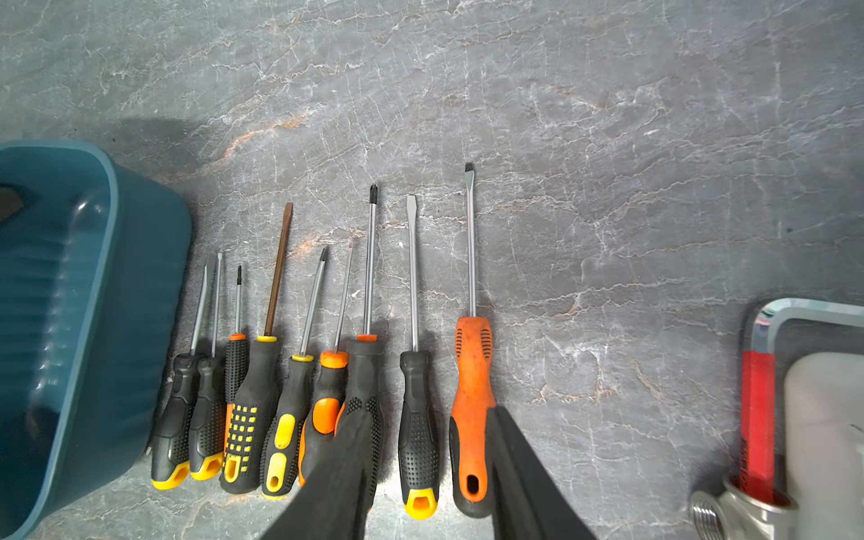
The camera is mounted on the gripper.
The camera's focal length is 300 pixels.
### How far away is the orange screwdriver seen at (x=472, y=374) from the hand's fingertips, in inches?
Roughly 3.5 inches

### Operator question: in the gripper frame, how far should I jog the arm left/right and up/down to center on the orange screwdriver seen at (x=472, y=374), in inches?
Right: 1.0 inches, down: 1.8 inches

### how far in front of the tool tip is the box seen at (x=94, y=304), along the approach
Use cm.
Roughly 9.3 centimetres

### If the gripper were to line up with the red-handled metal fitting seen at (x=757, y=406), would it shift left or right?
Right

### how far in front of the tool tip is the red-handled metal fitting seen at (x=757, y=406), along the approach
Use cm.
Roughly 4.7 centimetres

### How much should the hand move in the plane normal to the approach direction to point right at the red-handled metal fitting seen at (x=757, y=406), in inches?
Right: 6.7 inches, down: 1.7 inches

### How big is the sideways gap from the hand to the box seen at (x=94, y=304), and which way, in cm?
Left: 20.9 centimetres

